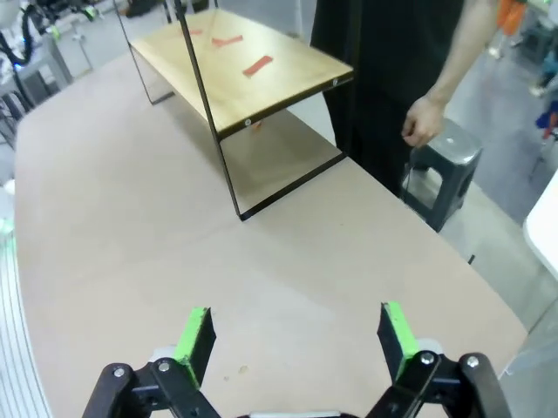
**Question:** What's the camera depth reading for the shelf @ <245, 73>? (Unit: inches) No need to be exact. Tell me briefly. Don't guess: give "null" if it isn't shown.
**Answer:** Estimated at 15 in.

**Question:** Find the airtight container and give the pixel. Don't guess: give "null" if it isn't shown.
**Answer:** null

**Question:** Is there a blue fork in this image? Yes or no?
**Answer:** No.

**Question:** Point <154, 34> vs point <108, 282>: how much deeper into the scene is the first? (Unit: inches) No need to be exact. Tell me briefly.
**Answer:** The gap is 4 in.

